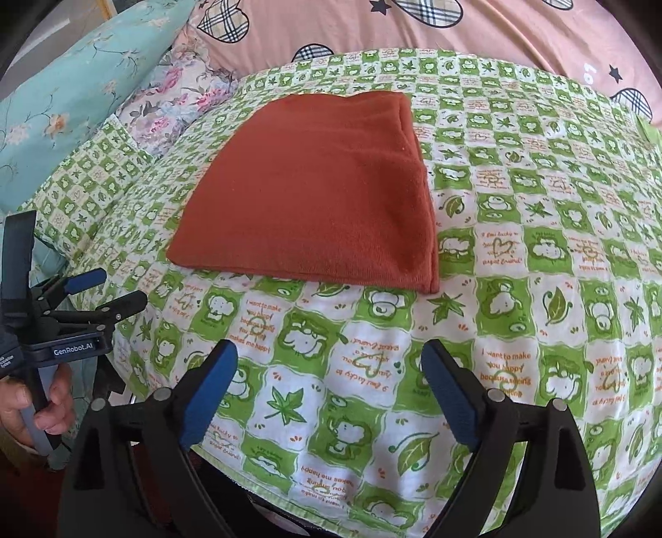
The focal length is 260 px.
The range offset of the surface at (480,154) beyond the surface at (495,405) is 17.1 cm.
Depth-wise, of the surface at (380,154) and the surface at (418,258), the nearer is the surface at (418,258).
Between the surface at (187,347) and the surface at (265,165), the one that comes first in depth is the surface at (187,347).
In this image, the depth of the surface at (463,457) is roughly 9.1 cm.
The Euclidean distance from the surface at (463,457) to the surface at (480,154) measures 29.1 cm.
